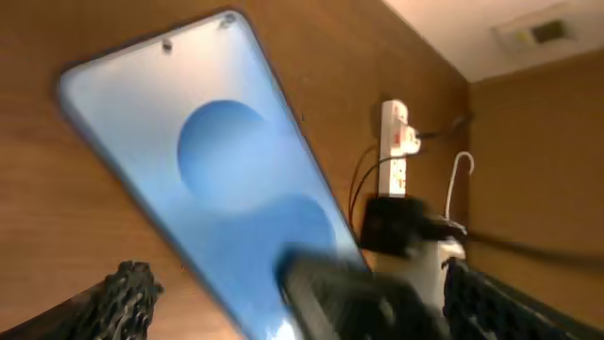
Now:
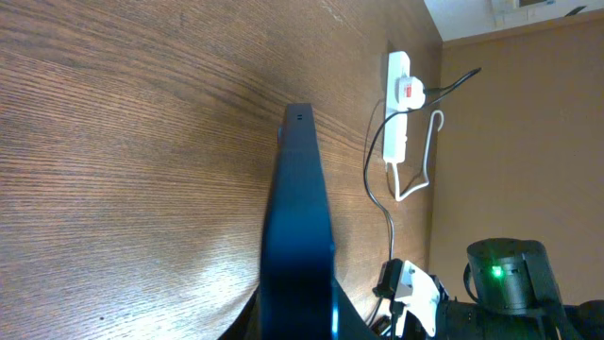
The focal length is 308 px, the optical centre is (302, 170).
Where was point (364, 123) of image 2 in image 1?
[349, 170]
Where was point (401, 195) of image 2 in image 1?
hidden
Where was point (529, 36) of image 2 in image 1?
[562, 70]
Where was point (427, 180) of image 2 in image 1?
hidden
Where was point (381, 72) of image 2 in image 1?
[371, 121]
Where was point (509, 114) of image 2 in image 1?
[545, 154]
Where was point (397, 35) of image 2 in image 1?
[394, 85]
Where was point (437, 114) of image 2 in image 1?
[464, 156]
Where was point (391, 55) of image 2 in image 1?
[384, 104]
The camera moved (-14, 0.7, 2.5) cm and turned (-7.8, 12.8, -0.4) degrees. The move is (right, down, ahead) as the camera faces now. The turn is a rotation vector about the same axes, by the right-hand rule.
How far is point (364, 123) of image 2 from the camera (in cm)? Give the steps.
Same point in image 1: (349, 170)
Lens distortion: small
With the camera's turn undone = (349, 170) rotated by (7.8, -12.8, 0.4) degrees = (280, 128)
Disparity in x = 280 - 364 = -84 px
Pixels from centre = 280 - 302 = -22 px
Depth = (focal length * move right - pixels from centre * move ahead) / disparity = (308 * (-14) - (-22) * 2.5) / (-84) = (-4312 - (-55)) / (-84) = -4257 / (-84) = 50.7 cm
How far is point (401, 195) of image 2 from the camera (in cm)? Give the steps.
Same point in image 1: hidden, so can't triangulate
Estimated depth: about 66.4 cm
